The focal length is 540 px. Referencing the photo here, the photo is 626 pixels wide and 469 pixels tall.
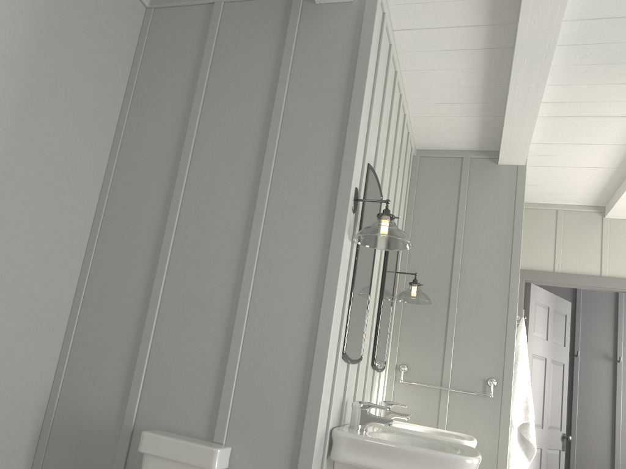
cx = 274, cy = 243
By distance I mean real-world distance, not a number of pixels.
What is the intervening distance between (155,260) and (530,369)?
3.39 meters

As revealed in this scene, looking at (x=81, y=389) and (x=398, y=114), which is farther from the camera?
(x=398, y=114)

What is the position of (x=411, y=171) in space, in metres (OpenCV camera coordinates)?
(0.99, -0.51, 3.90)

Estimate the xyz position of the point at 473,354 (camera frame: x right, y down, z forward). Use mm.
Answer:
(1269, 715, 3460)

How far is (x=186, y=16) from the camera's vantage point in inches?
104

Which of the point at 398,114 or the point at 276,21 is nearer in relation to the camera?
the point at 276,21

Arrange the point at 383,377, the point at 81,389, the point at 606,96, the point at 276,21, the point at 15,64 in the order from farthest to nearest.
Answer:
the point at 383,377
the point at 606,96
the point at 276,21
the point at 81,389
the point at 15,64

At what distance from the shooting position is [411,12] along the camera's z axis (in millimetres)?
2511

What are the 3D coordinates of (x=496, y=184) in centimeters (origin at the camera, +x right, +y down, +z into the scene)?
(151, -40, 370)

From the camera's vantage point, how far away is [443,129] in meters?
3.56

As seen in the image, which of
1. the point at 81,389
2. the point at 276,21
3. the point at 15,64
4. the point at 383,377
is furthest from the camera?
the point at 383,377

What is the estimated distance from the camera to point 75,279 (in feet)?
7.89

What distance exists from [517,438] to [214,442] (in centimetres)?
228

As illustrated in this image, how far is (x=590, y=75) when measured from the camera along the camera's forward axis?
9.00 feet

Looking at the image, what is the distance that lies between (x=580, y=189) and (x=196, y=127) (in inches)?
125

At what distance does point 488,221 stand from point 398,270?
27.5 inches

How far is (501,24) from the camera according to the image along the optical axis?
2.49 meters

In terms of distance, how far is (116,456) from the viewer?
7.00 ft

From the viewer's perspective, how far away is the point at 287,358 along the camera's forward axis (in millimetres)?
2030

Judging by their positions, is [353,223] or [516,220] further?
[516,220]

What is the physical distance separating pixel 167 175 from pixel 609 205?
3598 mm

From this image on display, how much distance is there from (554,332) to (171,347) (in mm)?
3787

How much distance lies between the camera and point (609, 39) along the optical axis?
8.08 feet
